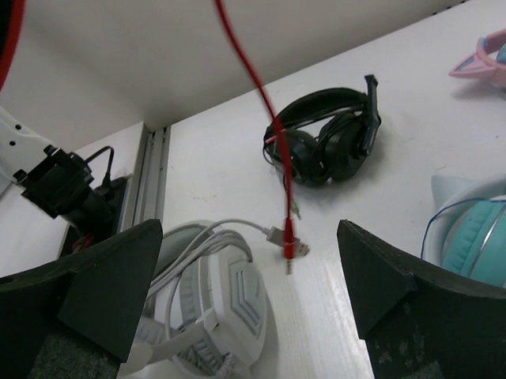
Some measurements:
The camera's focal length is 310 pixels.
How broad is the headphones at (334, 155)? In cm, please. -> I'd estimate 11.8 cm.
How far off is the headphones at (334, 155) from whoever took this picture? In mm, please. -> Looks like 364 mm.
